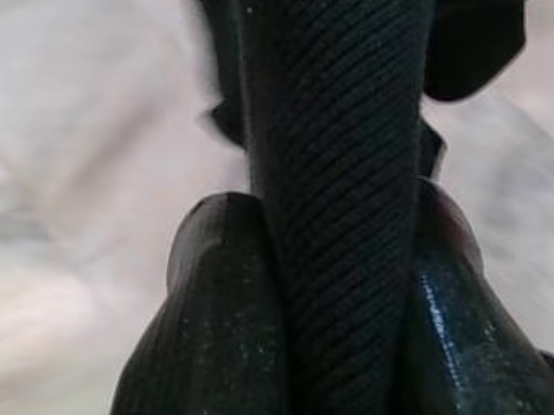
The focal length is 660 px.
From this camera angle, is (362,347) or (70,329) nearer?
(362,347)

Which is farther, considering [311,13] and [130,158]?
[130,158]

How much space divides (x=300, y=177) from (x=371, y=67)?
1.3 centimetres

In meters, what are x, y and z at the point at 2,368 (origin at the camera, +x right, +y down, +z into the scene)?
(-0.346, 0.203, 0.815)

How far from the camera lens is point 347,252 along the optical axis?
6.1cm

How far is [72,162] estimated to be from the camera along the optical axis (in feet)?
3.035

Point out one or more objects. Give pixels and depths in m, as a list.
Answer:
- black cloth [329,39]: 0.062 m

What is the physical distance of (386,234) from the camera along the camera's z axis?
0.062 m

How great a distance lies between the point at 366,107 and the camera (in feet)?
0.202

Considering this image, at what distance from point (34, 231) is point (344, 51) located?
0.893 metres

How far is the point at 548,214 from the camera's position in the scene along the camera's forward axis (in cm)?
86.0

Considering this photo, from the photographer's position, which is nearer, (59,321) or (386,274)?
(386,274)

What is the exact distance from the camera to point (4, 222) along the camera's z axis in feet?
2.931

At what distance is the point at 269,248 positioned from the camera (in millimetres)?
69

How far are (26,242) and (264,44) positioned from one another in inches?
34.84

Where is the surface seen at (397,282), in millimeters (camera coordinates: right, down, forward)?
(11, 7, 62)

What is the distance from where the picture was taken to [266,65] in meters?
0.066
